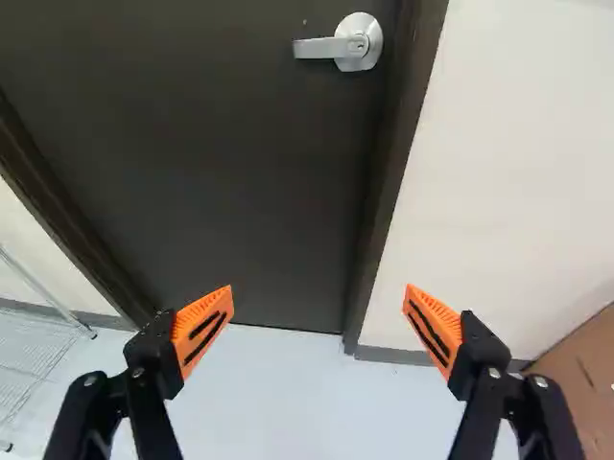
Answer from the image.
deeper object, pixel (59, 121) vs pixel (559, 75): pixel (59, 121)
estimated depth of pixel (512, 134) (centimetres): 40.3
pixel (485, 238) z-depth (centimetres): 53.0
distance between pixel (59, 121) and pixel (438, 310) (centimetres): 86.7
